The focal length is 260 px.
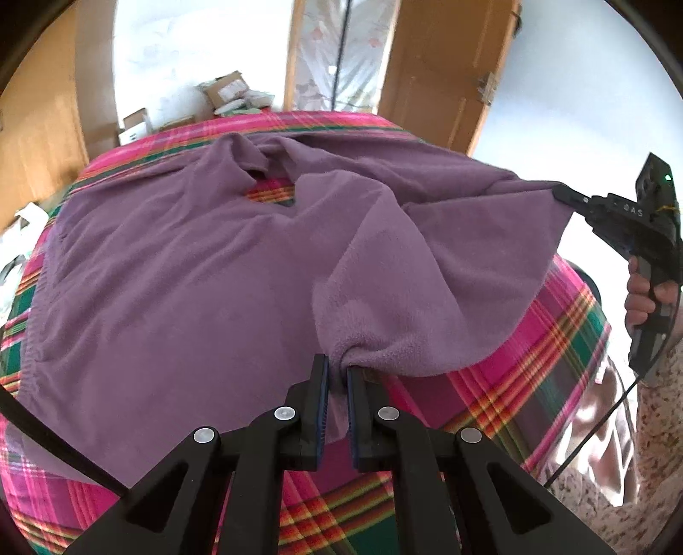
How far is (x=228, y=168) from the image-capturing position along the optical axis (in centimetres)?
23.8

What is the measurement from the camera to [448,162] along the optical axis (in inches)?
10.95

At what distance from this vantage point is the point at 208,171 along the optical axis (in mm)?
232

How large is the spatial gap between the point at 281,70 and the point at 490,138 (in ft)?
4.196

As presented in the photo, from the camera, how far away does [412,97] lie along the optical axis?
134.4 cm

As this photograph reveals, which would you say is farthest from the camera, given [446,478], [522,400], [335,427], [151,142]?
[151,142]

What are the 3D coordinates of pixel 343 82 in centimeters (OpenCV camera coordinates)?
(2.5, -155.8, 148.2)

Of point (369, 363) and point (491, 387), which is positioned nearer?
point (369, 363)

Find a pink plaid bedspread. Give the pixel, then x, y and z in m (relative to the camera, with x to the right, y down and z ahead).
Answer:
(551, 363), at (0.200, 0.066, 0.185)

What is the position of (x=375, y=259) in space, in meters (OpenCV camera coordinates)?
(0.019, -0.019, 0.142)

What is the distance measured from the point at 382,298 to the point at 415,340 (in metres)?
0.028

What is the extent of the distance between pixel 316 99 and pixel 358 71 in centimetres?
40.7

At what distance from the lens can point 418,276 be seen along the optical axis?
0.140m

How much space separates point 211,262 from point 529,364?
28.4 centimetres

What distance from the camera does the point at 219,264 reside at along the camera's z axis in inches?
7.60

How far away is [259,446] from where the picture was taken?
0.201 ft

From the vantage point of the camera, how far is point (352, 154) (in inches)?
11.44

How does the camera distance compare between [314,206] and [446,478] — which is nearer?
[446,478]
